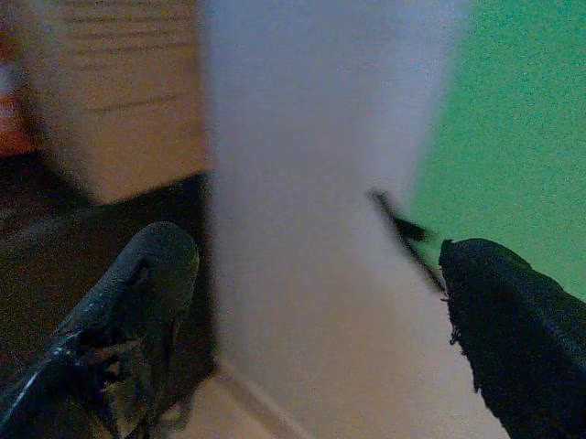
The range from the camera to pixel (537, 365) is 6.6 cm.
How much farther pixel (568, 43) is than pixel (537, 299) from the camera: 16.9 cm.
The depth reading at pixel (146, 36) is 40.7 cm.
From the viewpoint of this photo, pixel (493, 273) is 7.7 cm away.
